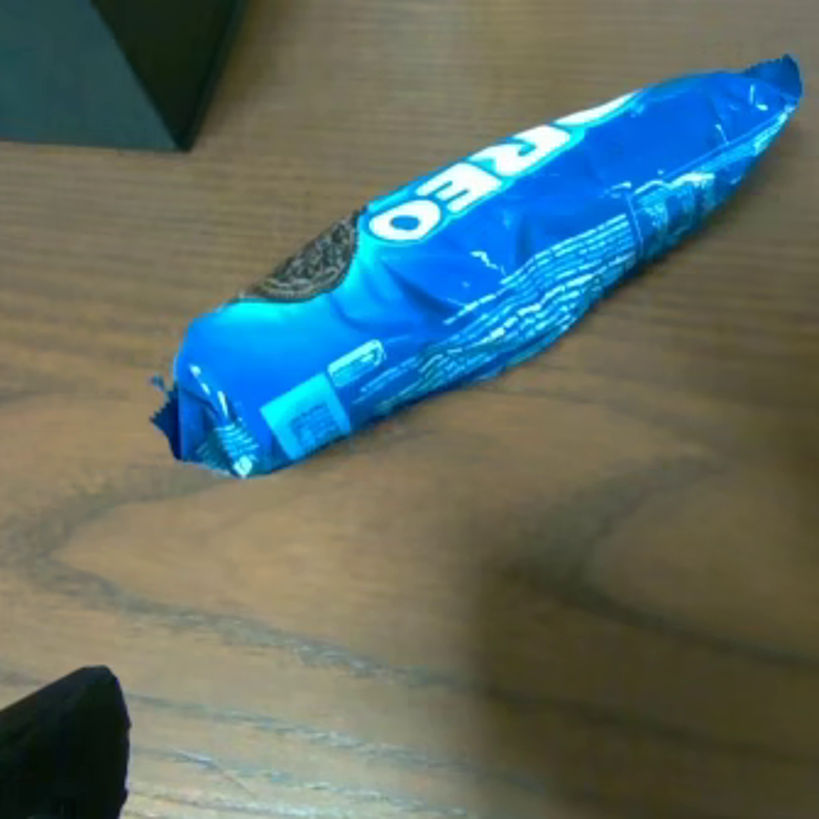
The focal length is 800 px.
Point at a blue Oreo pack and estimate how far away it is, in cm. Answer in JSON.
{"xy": [438, 289], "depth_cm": 19.2}
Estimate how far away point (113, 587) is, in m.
0.204
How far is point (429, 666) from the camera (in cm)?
19.2
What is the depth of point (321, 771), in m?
0.184
